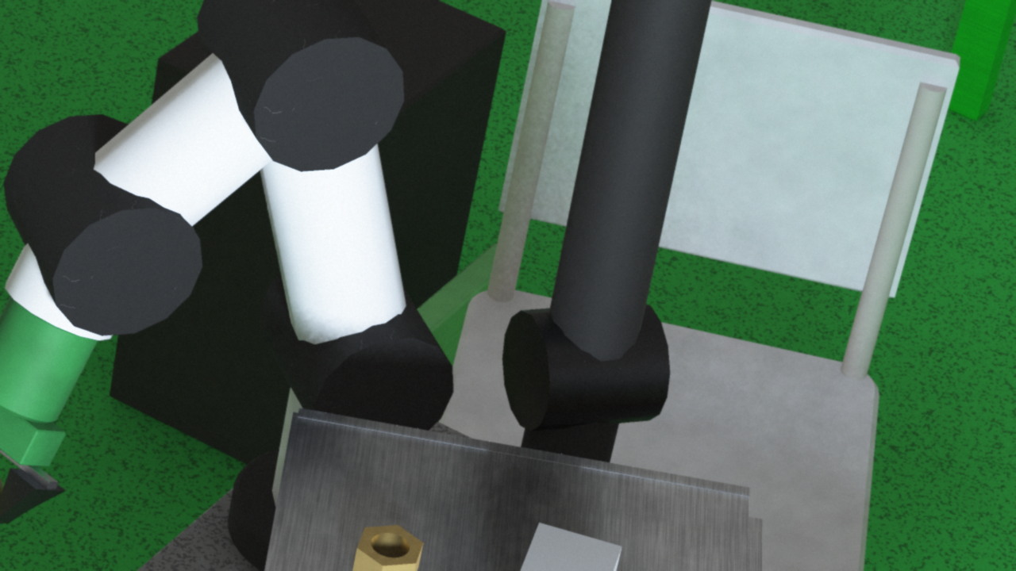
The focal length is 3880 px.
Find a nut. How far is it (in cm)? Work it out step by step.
Position in the image: (387, 549)
Edges: (357, 548), (421, 548)
Size in pixels = 421 − 357 = 64 px
Physical size ≈ 4.1 cm
Depth = focal length × physical size ÷ size in pixels = 3880 × 4.1 ÷ 64 = 248.6 cm
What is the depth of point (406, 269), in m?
4.530
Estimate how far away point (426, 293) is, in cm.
462.2
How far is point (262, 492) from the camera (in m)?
2.912
